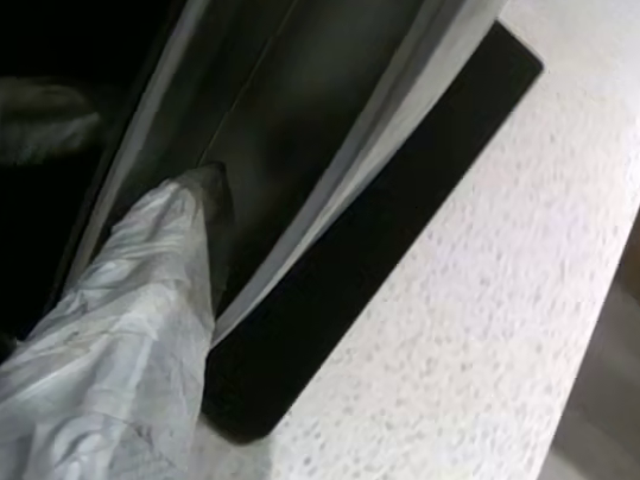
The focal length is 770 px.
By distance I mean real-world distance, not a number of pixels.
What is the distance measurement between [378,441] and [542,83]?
0.272m

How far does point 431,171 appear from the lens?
36.4 cm

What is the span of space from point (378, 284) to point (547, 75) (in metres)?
0.228

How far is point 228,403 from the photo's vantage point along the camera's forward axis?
258 mm

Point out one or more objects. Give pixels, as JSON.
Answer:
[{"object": "curved silver handle strip", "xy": [330, 46]}]

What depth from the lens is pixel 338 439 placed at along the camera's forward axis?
271mm

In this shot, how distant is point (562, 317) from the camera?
1.174ft

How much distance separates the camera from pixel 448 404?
0.300 meters

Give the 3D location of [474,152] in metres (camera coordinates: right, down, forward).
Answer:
(0.079, -0.045, 0.390)

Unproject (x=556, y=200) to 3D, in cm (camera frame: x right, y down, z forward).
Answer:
(12.8, -2.2, 40.6)

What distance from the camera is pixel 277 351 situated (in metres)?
0.276

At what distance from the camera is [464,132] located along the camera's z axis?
1.291ft

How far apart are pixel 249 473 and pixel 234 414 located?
20mm

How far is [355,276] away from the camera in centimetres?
31.0
